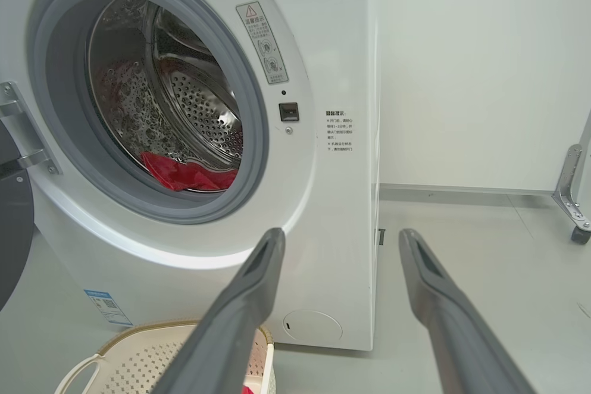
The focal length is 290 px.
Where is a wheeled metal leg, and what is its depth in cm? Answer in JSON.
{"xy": [561, 196], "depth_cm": 85.1}
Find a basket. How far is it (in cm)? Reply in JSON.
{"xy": [133, 358], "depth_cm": 47.9}
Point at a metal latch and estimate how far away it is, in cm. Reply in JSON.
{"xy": [13, 165], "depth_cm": 37.7}
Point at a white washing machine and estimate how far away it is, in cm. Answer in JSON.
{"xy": [183, 105], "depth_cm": 70.7}
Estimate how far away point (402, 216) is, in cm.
95.3
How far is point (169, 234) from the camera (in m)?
0.459
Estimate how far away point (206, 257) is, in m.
0.469
